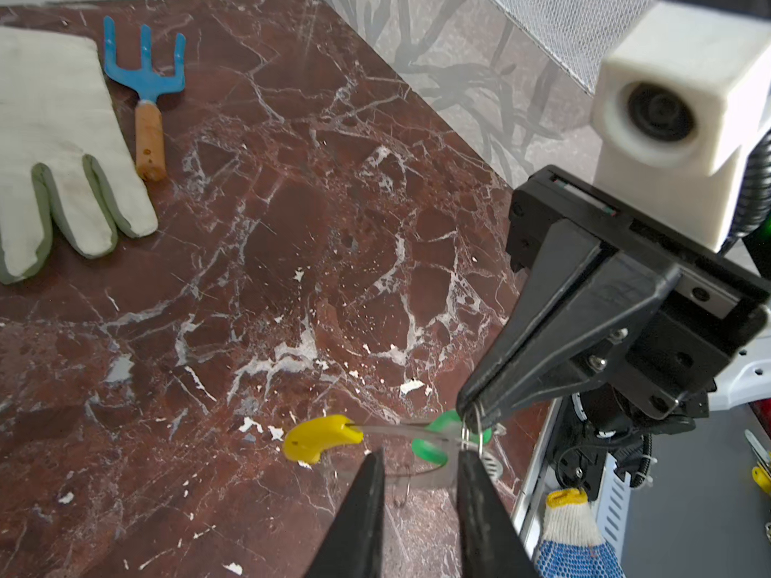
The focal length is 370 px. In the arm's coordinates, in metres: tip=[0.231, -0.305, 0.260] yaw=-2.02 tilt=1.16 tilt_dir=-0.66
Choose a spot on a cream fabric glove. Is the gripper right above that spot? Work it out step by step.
Cream fabric glove: pixel (15, 153)
Spot straight below the gripper: (270, 532)
Offset right in the picture ≈ -0.255 m
Offset up in the picture ≈ 0.230 m
Picture right, in the arm's axes = (cos(yaw), sin(yaw)) = (cos(-2.02), sin(-2.02)) = (-0.434, -0.901)
Picture up, in the arm's axes = (-sin(yaw), cos(yaw)) = (0.901, -0.434)
Move = offset right × picture right + offset up × picture up = -0.255 × (-0.434, -0.901) + 0.230 × (0.901, -0.434) = (0.318, 0.130) m
Target = tip + move = (0.231, -0.305) + (0.318, 0.130) = (0.549, -0.175) m
Distance to move = √(0.318² + 0.130²) = 0.344 m
Lined up (within 0.02 m)? 0.344 ≥ 0.02, so no
